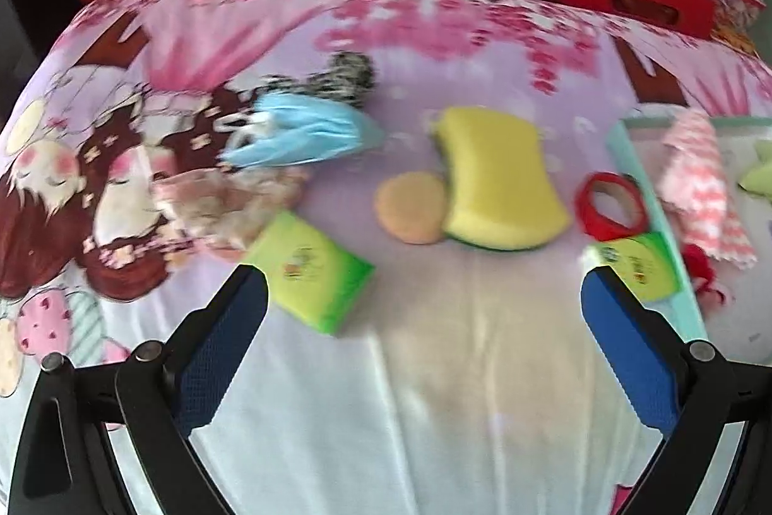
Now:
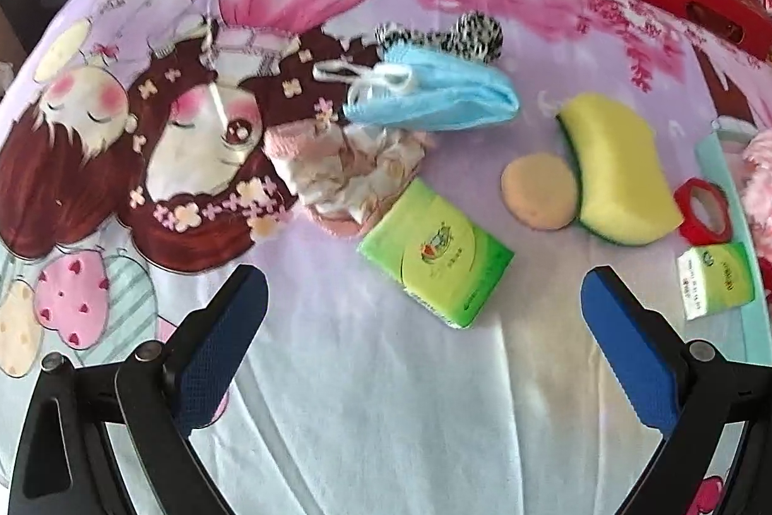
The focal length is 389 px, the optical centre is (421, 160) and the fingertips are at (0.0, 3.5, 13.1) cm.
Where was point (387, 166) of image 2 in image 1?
[260, 200]
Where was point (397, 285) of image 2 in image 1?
[274, 301]
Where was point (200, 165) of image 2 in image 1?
[131, 214]
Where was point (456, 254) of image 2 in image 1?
[316, 272]
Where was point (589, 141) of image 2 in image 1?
[456, 155]
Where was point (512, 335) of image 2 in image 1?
[388, 344]
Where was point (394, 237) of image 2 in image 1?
[265, 260]
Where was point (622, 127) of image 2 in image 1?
[496, 136]
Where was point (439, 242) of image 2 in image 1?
[301, 262]
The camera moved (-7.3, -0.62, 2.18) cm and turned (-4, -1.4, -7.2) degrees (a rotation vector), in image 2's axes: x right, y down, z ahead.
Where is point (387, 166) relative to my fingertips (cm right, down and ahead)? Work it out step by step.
Match in image 1: (260, 200)
Lens distortion: too large to triangulate
Depth by eye ≈ 19.4 cm
Right of the camera = (x − centre x) × depth / focal length = (387 − 421) × 19.4 / 389 = -1.7 cm
Down from the camera = (y − centre y) × depth / focal length = (166 − 160) × 19.4 / 389 = 0.3 cm
From the fingertips = (right, down, depth) − fingertips = (-1.7, 0.3, 19.4) − (0.0, 3.5, 13.1) = (-1.7, -3.2, 6.3) cm
Between the fingers? no
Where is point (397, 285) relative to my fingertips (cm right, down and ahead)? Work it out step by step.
Match in image 1: (274, 301)
Lens distortion: too large to triangulate
Depth by eye ≈ 18.9 cm
Right of the camera ≈ -1.2 cm
Down from the camera ≈ 6.3 cm
From the fingertips = (right, down, depth) − fingertips = (-1.2, 6.3, 18.9) − (0.0, 3.5, 13.1) = (-1.2, 2.8, 5.8) cm
Between the fingers? no
